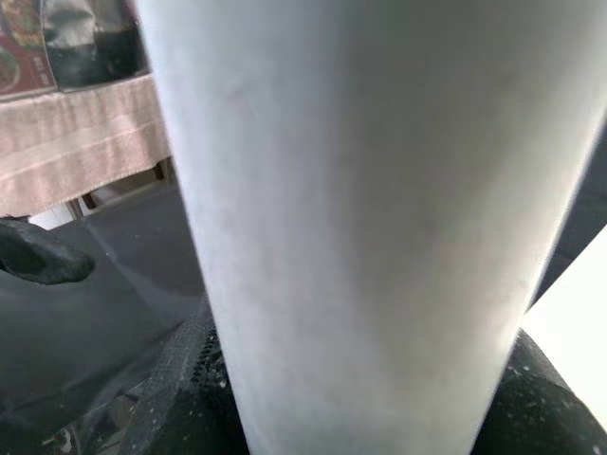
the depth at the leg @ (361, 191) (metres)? 0.047 metres
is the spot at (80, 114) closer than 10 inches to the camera no
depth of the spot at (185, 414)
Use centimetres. 5.8 centimetres
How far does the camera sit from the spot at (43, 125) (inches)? 23.7 inches
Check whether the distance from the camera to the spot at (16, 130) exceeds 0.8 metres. no
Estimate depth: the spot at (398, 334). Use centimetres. 5.6 centimetres
